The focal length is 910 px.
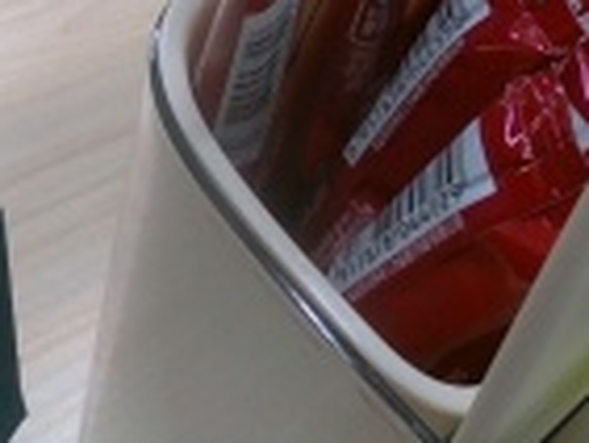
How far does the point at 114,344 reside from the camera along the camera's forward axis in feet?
0.53

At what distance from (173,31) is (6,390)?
0.05 meters

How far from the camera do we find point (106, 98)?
0.979ft

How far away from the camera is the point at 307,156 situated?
150 millimetres

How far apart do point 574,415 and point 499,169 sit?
0.04 meters

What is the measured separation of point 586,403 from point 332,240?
46mm

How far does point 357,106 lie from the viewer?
144 millimetres

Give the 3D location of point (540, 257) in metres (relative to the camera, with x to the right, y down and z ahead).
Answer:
(0.028, 0.004, 0.105)

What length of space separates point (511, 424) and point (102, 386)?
11.2cm

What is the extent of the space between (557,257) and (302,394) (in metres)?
0.06

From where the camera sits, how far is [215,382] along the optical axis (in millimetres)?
127

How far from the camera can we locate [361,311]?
125 millimetres

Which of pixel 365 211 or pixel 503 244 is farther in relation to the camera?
pixel 365 211

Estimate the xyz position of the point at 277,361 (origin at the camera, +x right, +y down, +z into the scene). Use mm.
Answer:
(-2, 17, 110)

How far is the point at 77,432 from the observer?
0.23 m

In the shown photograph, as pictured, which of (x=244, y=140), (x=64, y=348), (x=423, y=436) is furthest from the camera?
(x=64, y=348)

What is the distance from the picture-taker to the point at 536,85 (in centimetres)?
10.8

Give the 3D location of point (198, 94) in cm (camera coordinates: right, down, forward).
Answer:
(-1.3, -1.7, 11.9)

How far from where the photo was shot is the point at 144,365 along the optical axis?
5.77 inches

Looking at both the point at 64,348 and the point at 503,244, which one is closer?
the point at 503,244

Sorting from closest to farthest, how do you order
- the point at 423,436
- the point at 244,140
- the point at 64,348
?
the point at 423,436 → the point at 244,140 → the point at 64,348

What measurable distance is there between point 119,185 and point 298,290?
0.18 meters
